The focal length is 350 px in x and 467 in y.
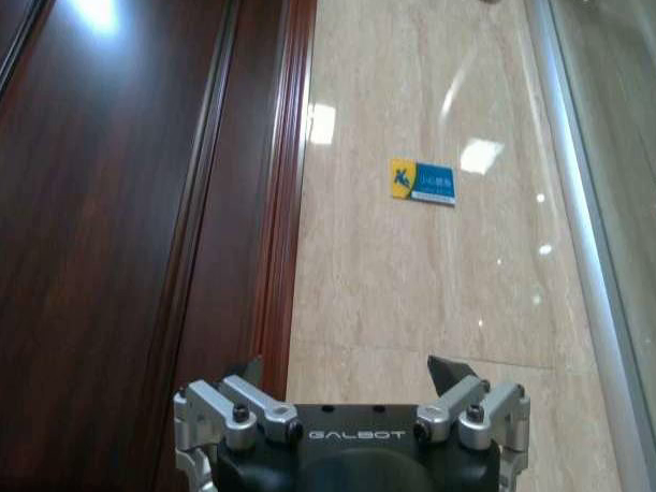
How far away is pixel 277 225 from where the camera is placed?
55.3 centimetres

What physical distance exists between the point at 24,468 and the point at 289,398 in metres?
0.394

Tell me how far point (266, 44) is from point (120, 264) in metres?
0.476

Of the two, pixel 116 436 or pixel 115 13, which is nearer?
pixel 116 436

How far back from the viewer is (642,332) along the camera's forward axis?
21.05 inches

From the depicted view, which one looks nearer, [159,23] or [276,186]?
[276,186]

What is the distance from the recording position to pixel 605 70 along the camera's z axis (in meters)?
0.712

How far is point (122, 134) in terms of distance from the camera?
0.696 metres

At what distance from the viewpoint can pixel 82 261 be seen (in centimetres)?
60.5

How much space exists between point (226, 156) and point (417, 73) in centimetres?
40.5

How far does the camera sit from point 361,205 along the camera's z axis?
600 millimetres

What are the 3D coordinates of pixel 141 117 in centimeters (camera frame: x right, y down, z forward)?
(-38.2, -19.7, 71.3)

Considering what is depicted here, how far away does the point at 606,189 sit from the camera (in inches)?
24.69

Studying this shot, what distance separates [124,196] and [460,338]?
626 mm

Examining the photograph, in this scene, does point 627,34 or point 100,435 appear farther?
point 627,34

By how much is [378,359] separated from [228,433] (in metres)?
0.416

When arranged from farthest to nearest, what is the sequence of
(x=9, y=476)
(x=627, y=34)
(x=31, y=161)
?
(x=627, y=34) > (x=31, y=161) > (x=9, y=476)

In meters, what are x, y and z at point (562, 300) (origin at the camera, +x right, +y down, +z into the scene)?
(0.396, 0.069, 0.585)

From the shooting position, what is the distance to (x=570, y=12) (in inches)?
31.19

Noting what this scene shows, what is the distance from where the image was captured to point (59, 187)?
25.35 inches

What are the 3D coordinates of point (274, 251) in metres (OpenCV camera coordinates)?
(-0.082, 0.006, 0.538)

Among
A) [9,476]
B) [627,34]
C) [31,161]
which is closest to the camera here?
[9,476]

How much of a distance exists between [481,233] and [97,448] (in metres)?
0.668
